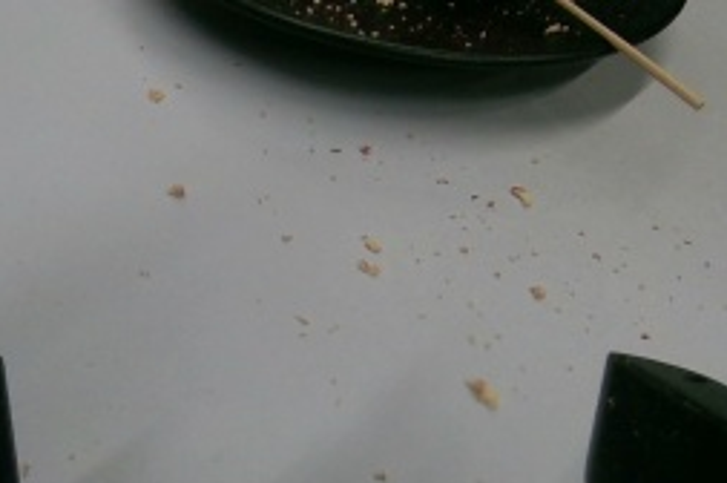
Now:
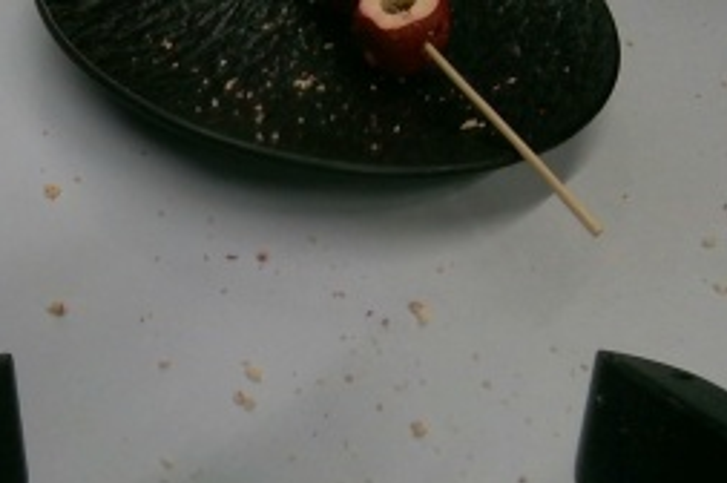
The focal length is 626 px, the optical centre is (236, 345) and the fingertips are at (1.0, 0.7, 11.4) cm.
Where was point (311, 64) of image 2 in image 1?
out of view
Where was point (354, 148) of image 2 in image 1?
[448, 45]
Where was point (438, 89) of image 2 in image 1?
[514, 5]
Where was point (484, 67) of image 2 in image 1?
out of view
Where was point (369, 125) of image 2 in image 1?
[455, 32]
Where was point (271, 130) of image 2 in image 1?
[370, 30]
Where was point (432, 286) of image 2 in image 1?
[530, 174]
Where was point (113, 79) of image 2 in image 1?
out of view
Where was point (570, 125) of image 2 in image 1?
[651, 24]
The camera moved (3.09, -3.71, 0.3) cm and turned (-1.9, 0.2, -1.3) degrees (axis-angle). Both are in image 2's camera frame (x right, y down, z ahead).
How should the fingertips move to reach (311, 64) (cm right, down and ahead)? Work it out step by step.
Match in image 1: out of view, so can't triangulate
Depth ≈ 21.3 cm
Right of the camera = (x − centre x) × depth / focal length = (311 − 236) × 21.3 / 626 = 2.6 cm
Down from the camera = (y − centre y) × depth / focal length = (64 − 345) × 21.3 / 626 = -9.6 cm
Offset = (right, down, depth) − fingertips = (2.6, -9.6, 21.3) − (1.0, 0.7, 11.4) = (1.6, -10.3, 9.9) cm
Would the fingertips close on that exact spot? no
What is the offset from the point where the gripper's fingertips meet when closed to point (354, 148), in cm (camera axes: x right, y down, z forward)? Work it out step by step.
Match in image 1: (448, 45)
Lens distortion: small
Corrected for the turn = (448, 45) rotated by (1.9, -0.2, 1.3) degrees = (456, 24)
Disparity in y = 24 − 148 = -124 px
Pixels from centre = 24 − 345 = -321 px
Depth = (focal length × move down − pixels from centre × move ahead) / disparity = (626 × (-3.71) − (-321) × 0.3) / (-124) = (-2322.46 − (-96.3)) / (-124) = -2226.16 / (-124) = 18.0 cm
Right of the camera = (x − centre x) × depth / focal length = (354 − 236) × 18.0 / 626 = 3.4 cm
Down from the camera = (y − centre y) × depth / focal length = (148 − 345) × 18.0 / 626 = -5.7 cm
Offset = (right, down, depth) − fingertips = (3.4, -5.7, 18.0) − (1.0, 0.7, 11.4) = (2.4, -6.4, 6.6) cm
Would the fingertips close on that exact spot? no
